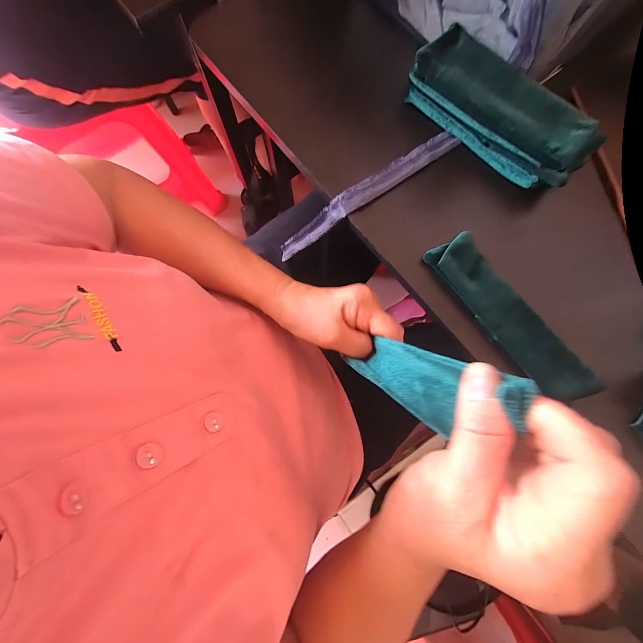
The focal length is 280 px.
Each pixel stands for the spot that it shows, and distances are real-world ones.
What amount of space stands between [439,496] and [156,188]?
348mm

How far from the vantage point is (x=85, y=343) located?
0.15m

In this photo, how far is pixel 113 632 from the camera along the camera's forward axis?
0.11 m

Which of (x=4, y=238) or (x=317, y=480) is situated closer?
(x=4, y=238)

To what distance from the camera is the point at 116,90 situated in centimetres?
59.0

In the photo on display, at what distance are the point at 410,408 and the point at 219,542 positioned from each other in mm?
137

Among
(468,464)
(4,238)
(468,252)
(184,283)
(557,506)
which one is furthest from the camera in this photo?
(468,252)

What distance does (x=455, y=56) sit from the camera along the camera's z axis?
0.895 ft

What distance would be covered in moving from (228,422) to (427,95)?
0.36m

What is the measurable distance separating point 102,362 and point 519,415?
0.21 metres

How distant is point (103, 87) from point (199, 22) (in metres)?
0.39

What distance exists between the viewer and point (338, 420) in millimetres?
337

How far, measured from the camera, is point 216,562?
0.15 metres

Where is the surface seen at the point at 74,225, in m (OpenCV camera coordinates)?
(-0.181, -0.070, 0.205)

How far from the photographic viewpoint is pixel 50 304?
0.480 feet

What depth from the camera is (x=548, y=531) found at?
0.10 metres

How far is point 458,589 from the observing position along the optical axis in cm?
47.5

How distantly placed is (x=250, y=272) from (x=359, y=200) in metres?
0.13

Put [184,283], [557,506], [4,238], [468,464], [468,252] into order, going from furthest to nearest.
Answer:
[468,252] > [184,283] > [4,238] > [468,464] > [557,506]

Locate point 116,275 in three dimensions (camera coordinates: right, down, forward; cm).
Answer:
(-13.7, -3.1, 18.6)

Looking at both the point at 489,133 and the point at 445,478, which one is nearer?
the point at 445,478

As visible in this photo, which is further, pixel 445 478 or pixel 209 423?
pixel 209 423

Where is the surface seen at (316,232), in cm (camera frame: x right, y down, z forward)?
(-0.6, -10.4, 32.6)
